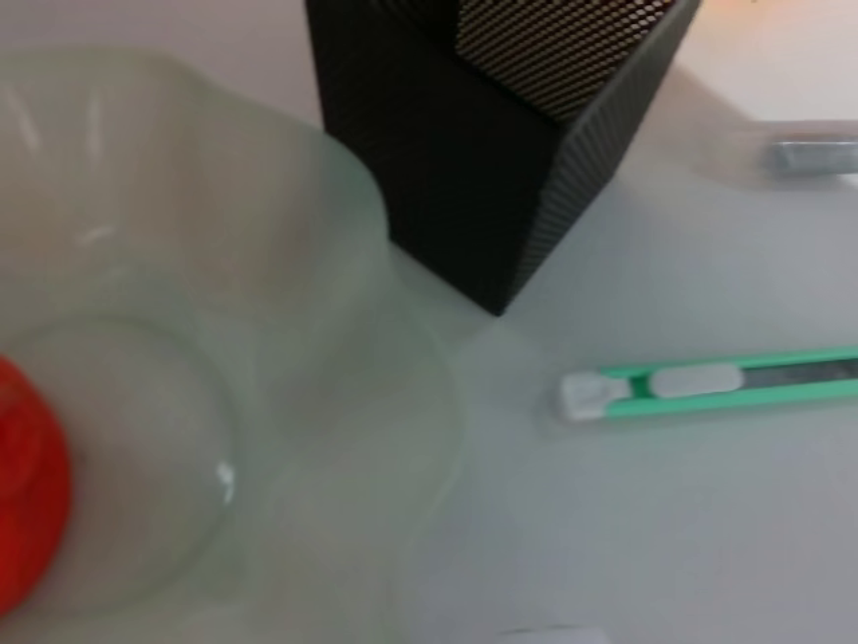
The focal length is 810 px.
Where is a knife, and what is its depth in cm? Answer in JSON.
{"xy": [711, 381], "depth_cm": 25.2}
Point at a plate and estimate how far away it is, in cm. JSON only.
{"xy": [270, 270], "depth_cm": 25.1}
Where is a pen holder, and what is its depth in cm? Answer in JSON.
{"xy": [498, 121], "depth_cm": 18.5}
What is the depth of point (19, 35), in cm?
30.2
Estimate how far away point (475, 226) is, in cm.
23.0
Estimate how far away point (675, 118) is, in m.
0.300
